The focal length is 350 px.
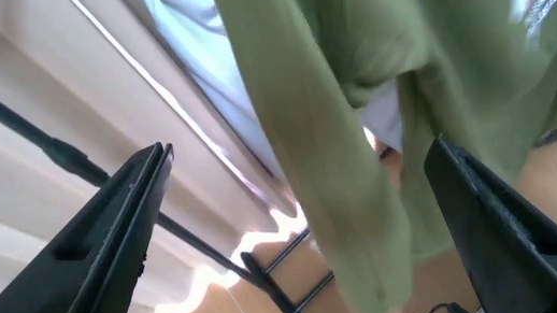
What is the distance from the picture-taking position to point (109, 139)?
2.516 feet

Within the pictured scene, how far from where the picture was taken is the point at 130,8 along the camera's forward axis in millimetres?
625

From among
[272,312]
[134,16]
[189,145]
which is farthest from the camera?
[272,312]

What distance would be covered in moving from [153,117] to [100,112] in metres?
0.104

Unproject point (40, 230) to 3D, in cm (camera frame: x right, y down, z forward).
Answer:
(-51.9, 16.2, 74.7)

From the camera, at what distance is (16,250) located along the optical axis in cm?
73.9

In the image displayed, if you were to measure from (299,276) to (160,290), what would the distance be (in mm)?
448

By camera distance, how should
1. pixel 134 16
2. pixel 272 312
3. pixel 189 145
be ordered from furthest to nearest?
pixel 272 312 → pixel 189 145 → pixel 134 16

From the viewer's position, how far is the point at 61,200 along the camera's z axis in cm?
77.0

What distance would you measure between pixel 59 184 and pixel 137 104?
249mm

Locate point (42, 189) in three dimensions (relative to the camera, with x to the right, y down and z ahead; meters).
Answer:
(-0.500, 0.071, 0.730)

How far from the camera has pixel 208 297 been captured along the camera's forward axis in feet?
4.037

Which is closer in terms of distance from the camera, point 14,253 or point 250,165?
point 14,253

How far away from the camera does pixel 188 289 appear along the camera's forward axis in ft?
3.886

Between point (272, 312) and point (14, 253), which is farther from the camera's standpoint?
point (272, 312)

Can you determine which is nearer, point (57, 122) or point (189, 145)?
point (57, 122)

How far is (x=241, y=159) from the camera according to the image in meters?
0.963

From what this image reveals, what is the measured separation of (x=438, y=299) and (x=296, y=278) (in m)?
0.435

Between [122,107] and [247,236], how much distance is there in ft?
2.179

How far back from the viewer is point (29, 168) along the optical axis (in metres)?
0.697

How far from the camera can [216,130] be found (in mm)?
858

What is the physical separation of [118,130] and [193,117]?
16.3 centimetres

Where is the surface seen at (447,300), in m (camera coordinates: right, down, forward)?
(0.466, 0.397, 0.958)
